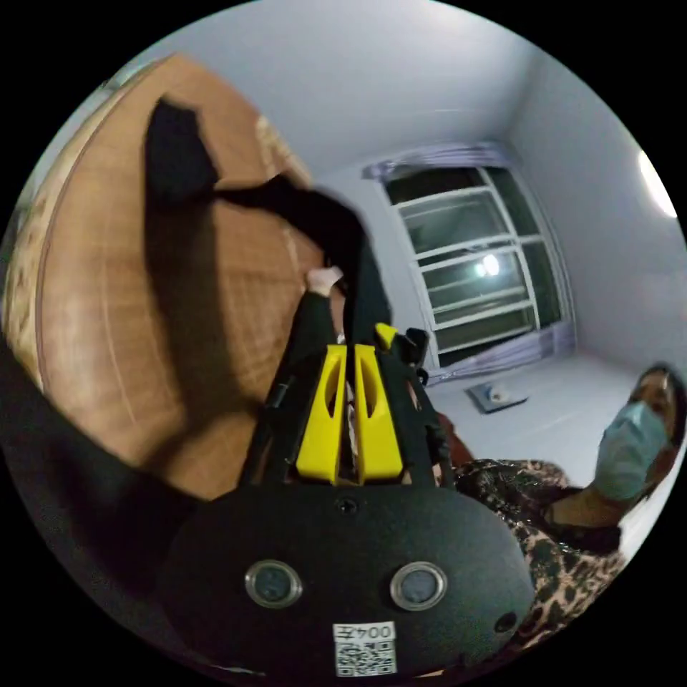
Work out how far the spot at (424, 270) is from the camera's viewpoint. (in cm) Its depth is about 257.3 cm.
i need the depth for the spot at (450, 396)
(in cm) Its depth is about 258.6 cm.
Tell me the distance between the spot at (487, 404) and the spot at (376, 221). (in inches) Around 110.0 in, point to point.
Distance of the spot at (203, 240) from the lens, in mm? The camera is 401 mm from the spot at (203, 240).
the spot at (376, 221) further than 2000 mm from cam Yep.
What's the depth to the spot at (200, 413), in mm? The depth is 328 mm.
